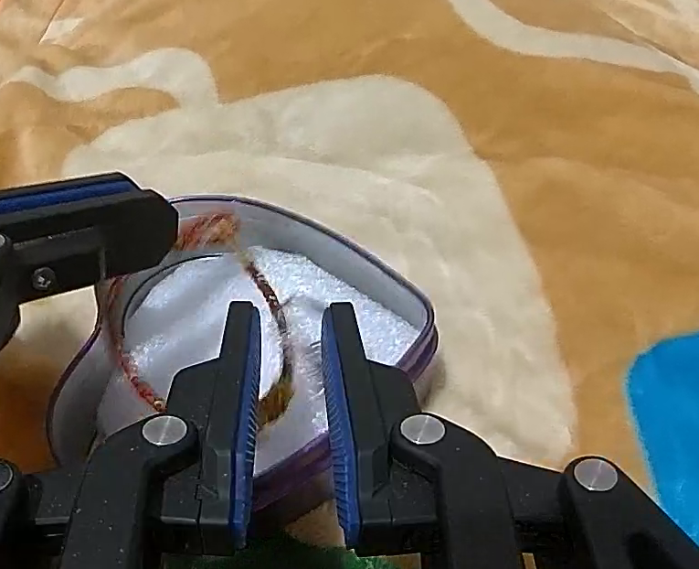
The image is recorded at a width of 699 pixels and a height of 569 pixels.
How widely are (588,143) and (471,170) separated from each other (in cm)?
5.0

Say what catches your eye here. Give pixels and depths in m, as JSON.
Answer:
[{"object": "purple-rimmed jewelry box", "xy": [391, 282], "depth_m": 0.148}, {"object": "blanket", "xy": [480, 54], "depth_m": 0.218}]

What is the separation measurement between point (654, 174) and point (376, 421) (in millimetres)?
161

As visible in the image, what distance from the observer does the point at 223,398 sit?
0.091 metres

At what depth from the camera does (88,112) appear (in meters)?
0.230

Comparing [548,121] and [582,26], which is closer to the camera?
[548,121]

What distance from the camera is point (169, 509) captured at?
0.230 ft

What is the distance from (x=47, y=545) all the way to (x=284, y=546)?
80 millimetres

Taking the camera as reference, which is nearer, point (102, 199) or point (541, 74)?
point (102, 199)

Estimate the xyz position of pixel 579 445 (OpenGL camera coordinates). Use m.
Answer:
(0.064, -0.047, -0.144)

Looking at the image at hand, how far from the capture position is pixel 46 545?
6.5cm

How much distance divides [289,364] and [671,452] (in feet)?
0.366

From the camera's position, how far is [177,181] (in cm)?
20.9

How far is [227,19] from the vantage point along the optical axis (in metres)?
0.233

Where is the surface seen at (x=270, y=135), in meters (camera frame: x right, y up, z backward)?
(-0.031, 0.058, -0.215)

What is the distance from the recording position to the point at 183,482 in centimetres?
7.5

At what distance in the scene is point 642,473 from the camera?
5.34 inches
